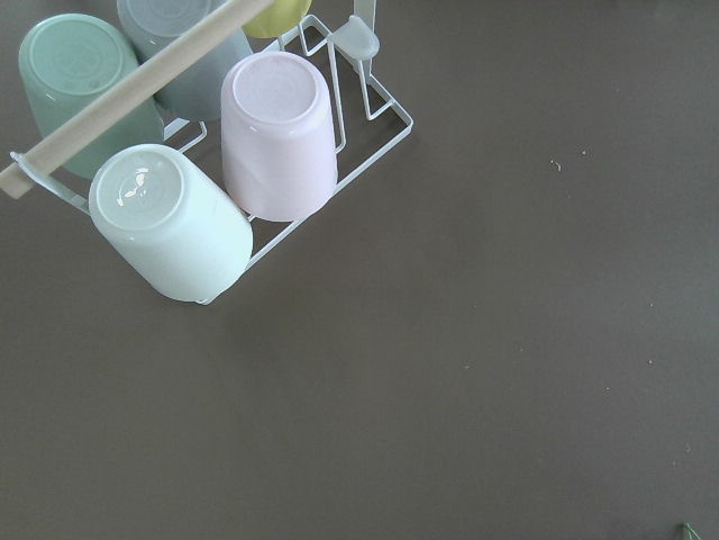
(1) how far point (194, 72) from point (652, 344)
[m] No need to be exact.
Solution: 0.40 m
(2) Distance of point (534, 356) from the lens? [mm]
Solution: 420 mm
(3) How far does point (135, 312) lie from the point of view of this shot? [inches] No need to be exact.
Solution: 16 in
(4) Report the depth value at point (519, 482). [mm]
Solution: 404 mm
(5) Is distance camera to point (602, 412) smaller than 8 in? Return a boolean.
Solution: false
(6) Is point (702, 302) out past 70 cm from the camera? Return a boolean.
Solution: false
